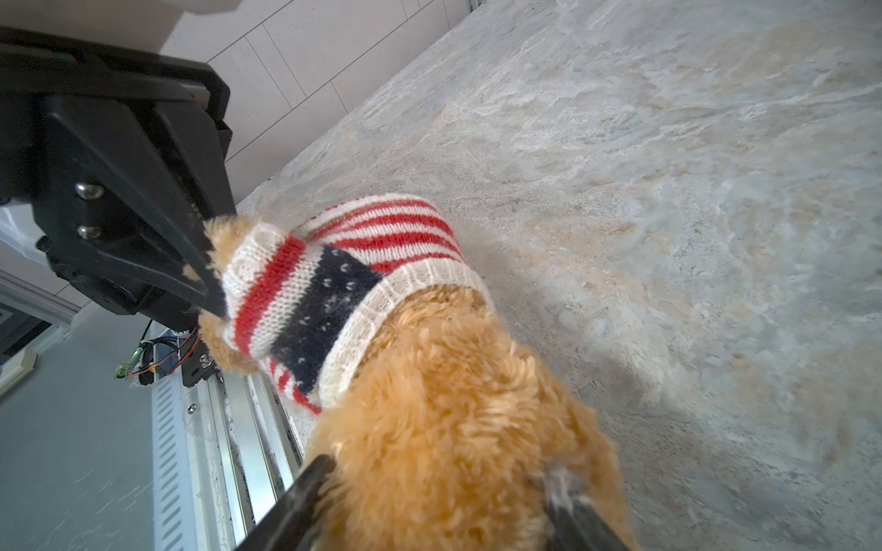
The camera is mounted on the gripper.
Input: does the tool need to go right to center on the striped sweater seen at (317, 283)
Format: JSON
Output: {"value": false}
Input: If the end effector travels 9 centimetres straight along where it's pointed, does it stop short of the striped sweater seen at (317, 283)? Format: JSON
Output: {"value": false}
